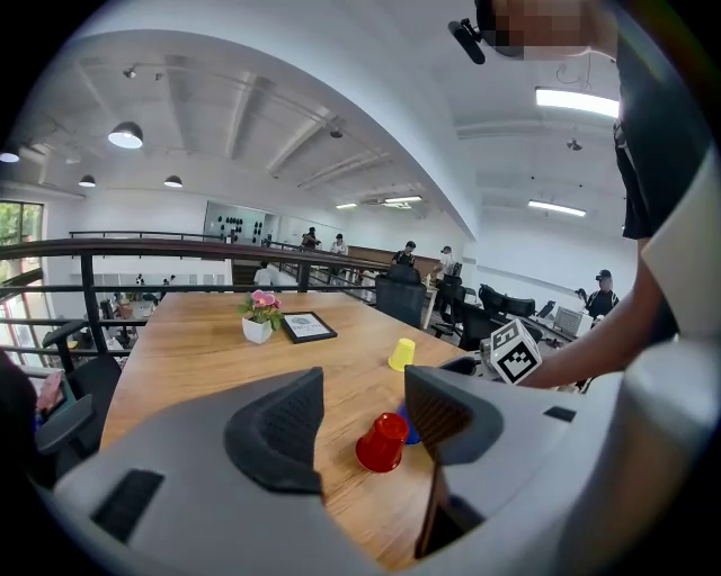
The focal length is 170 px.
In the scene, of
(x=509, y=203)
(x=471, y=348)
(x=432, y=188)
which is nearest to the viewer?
(x=471, y=348)

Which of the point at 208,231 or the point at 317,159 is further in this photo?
the point at 208,231

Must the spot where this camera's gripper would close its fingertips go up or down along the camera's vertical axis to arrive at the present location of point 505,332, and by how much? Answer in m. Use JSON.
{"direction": "down", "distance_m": 0.028}

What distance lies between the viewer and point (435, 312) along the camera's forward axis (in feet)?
10.437

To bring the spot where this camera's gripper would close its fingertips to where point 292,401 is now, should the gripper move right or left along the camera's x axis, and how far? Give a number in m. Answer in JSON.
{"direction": "left", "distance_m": 0.039}

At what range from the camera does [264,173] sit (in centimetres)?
449.6

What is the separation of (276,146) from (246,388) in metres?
5.249

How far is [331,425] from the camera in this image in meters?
0.242

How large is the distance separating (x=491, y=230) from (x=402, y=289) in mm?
4113

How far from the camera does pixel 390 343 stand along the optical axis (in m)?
0.594

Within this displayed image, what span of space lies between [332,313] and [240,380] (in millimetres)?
519

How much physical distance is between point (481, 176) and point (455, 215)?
4.960 ft

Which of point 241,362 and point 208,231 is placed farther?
point 208,231

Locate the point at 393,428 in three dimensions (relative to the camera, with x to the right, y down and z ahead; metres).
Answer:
(0.043, 0.190, 0.187)

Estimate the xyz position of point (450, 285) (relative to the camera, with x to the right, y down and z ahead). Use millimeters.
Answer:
(1321, -20, 2360)

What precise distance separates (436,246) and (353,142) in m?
3.522

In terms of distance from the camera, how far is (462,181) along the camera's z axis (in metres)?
2.509

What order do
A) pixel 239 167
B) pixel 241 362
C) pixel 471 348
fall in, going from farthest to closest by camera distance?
pixel 239 167 > pixel 471 348 > pixel 241 362

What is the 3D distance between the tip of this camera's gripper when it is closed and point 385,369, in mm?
376

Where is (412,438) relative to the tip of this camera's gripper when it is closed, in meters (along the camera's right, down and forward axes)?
(0.083, 0.215, 0.123)

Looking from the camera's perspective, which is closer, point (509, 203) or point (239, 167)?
point (509, 203)

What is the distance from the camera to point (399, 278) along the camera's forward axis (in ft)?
5.116

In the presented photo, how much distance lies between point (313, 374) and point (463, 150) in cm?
388.8

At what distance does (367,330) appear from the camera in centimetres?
67.6

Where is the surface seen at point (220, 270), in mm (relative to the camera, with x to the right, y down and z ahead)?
(-3573, -405, 3573)

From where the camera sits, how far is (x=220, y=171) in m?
3.582

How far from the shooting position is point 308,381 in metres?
0.077
